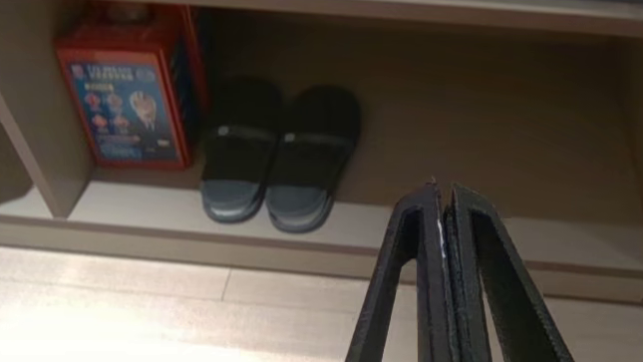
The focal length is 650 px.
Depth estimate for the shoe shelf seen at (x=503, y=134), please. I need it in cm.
97 cm
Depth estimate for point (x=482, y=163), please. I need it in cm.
93 cm
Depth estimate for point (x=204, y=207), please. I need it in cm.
90 cm
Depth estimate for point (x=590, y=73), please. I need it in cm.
105 cm
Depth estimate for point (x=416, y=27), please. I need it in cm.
116 cm
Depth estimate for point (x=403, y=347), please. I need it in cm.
79 cm
